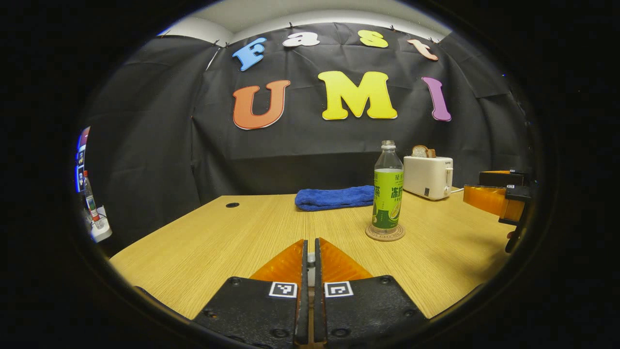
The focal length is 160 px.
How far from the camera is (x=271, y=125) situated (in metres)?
0.628

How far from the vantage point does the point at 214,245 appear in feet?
0.796

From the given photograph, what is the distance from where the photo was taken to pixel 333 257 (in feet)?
0.361

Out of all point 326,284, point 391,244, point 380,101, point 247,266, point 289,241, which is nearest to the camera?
point 326,284

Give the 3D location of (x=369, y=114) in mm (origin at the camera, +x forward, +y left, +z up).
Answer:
(568, -253, 308)

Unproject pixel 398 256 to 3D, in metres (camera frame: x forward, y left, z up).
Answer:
(0.191, -0.144, -0.142)

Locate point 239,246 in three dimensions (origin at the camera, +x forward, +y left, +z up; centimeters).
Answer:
(25.1, 13.8, -15.0)

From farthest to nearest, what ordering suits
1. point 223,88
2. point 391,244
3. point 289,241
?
point 223,88 → point 289,241 → point 391,244

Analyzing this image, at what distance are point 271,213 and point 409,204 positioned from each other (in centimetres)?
42.8

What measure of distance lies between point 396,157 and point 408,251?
19.4 centimetres

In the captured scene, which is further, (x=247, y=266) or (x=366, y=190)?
(x=366, y=190)

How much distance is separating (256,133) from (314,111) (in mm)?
275

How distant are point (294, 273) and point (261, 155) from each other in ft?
2.028

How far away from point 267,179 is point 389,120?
60.8 centimetres

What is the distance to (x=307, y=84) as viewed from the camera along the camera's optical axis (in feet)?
1.941

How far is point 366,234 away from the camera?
0.923 feet

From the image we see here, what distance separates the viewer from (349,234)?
29.5 centimetres

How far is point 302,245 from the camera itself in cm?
13.6

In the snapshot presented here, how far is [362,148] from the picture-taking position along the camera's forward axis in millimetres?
591

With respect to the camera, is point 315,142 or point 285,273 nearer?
point 285,273

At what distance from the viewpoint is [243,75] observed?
2.042ft

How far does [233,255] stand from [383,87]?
0.847 metres
